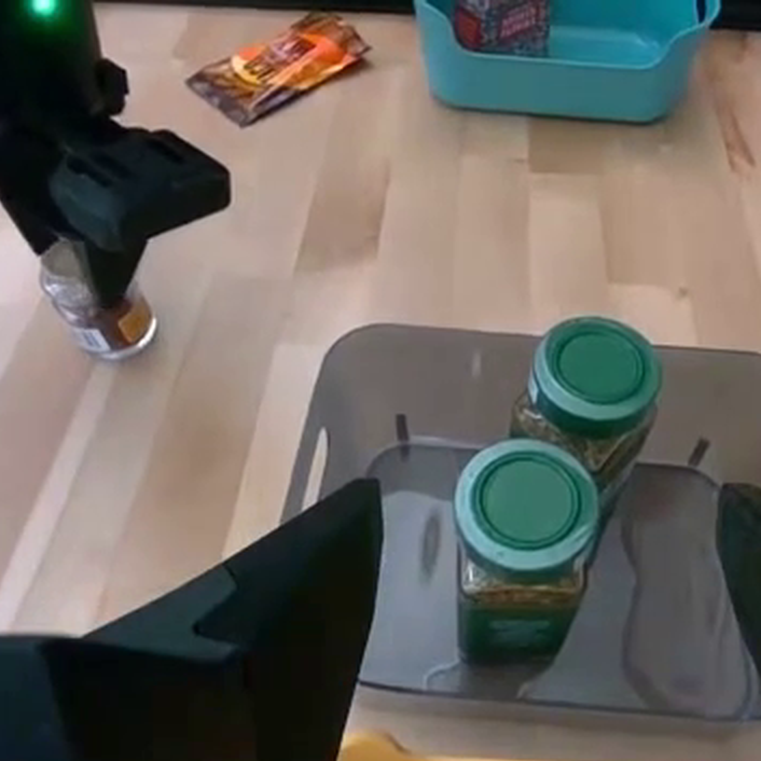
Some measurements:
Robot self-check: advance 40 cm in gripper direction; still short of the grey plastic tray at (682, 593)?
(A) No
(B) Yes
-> A
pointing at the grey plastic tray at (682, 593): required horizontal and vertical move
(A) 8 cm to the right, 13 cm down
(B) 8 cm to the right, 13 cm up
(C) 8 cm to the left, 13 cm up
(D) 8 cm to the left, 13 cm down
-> A
